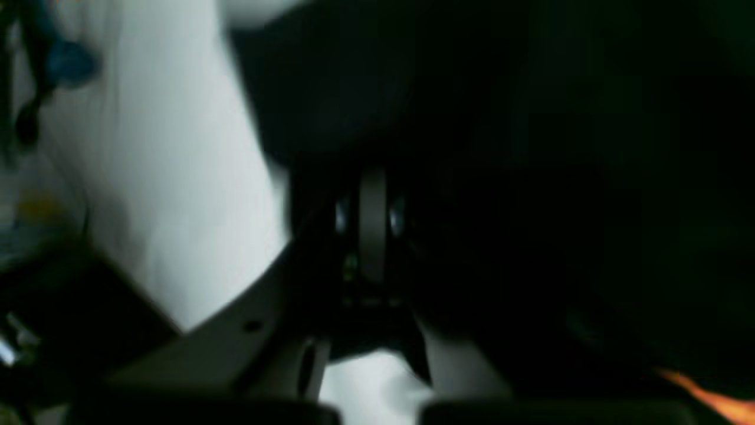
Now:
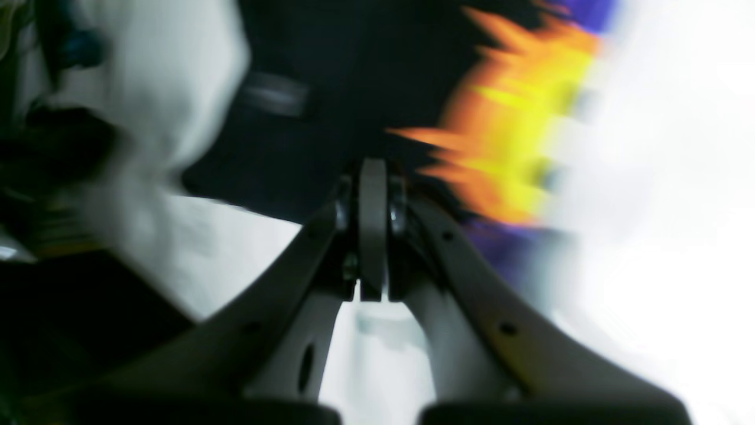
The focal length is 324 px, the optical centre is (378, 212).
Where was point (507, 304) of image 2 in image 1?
on the gripper
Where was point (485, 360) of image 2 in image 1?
on the gripper
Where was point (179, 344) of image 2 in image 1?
on the gripper
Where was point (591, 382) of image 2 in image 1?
on the gripper
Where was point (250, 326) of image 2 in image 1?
on the gripper
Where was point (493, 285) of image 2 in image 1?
on the gripper
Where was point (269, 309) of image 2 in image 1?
on the gripper
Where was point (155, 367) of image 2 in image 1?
on the gripper
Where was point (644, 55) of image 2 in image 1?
out of view
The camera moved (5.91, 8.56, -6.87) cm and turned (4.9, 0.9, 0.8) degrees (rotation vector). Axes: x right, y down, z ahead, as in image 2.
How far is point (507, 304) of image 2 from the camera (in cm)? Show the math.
Match in image 1: it moves with the camera, so can't triangulate
Depth by eye ≈ 6.3 cm
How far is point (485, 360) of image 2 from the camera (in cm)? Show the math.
Match in image 1: it moves with the camera, so can't triangulate
Depth by eye ≈ 5.4 cm
